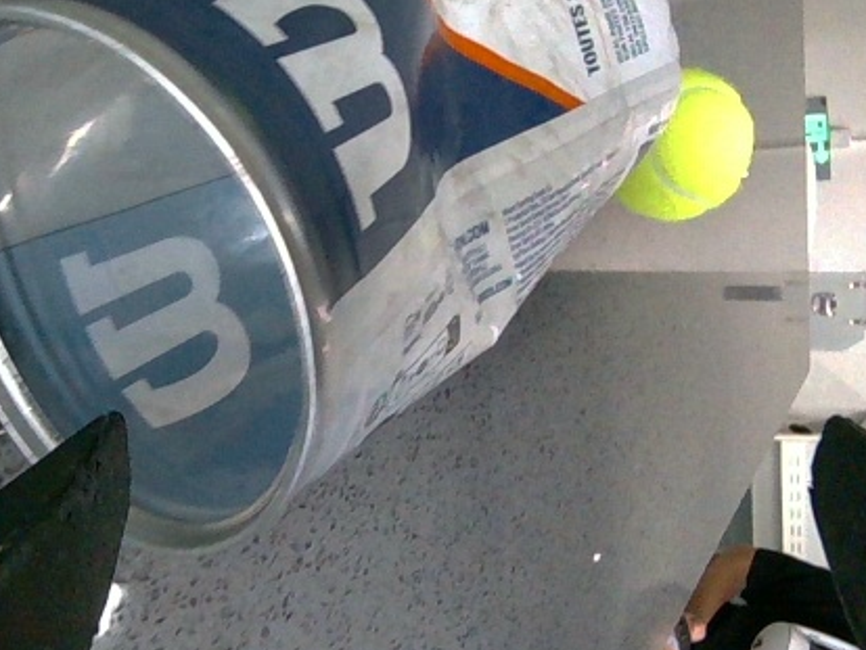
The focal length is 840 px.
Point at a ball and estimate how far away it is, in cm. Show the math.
Pixel: (695, 168)
Opposite edges: (661, 220), (734, 90)
Apparent span = sqrt((734 - 661)^2 + (220 - 90)^2) = 149 px
Actual span ≈ 6.3 cm
Distance = focal length * actual span / apparent span = 840 * 6.3 / 149 = 35.5 cm
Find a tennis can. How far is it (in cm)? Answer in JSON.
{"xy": [264, 95], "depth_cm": 9.7}
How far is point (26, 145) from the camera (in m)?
0.130
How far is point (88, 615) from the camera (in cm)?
9.1
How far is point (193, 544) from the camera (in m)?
0.127
